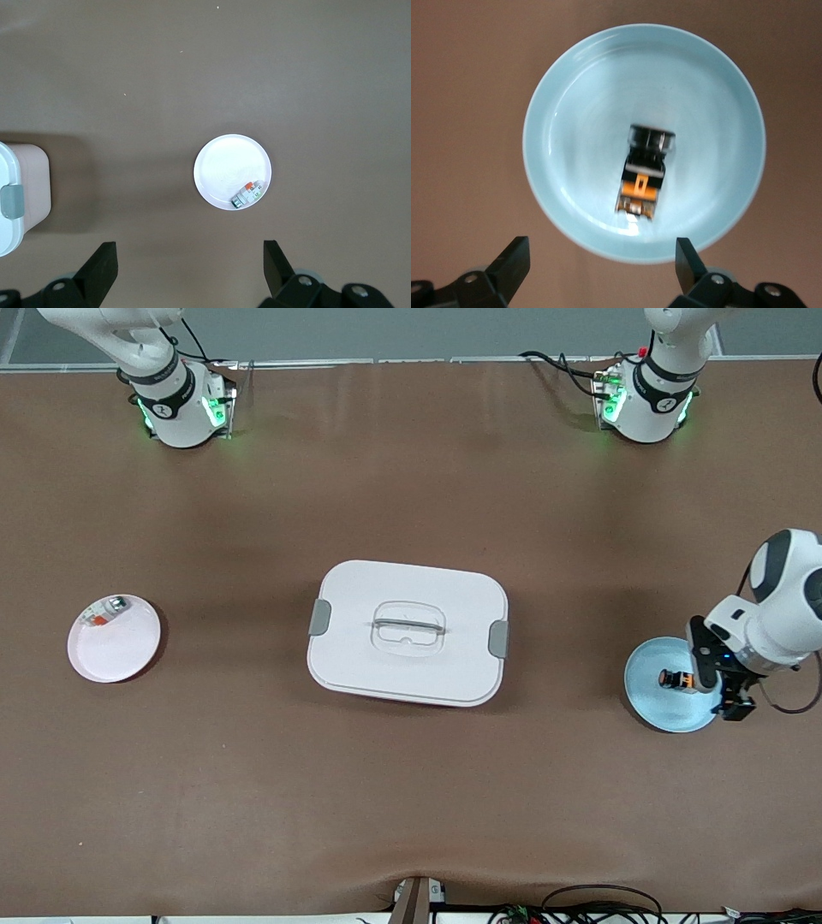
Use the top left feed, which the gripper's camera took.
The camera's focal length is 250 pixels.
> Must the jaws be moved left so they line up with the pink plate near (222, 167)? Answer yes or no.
No.
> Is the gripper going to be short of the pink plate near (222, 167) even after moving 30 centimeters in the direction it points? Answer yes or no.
Yes.
